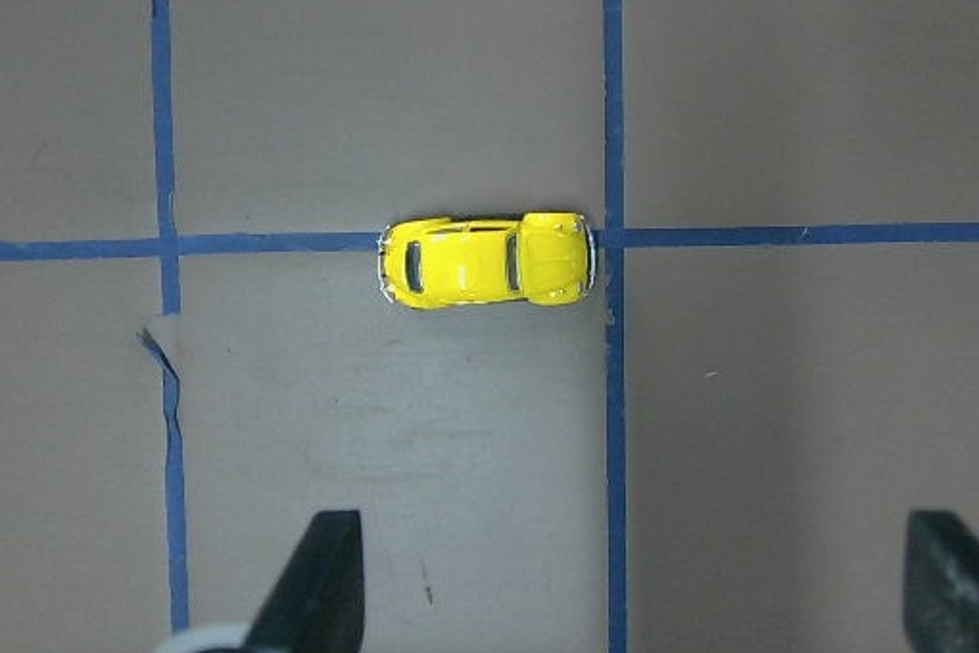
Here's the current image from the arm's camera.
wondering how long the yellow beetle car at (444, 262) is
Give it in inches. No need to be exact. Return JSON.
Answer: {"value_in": 4}
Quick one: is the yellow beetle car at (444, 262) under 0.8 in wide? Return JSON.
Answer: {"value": false}
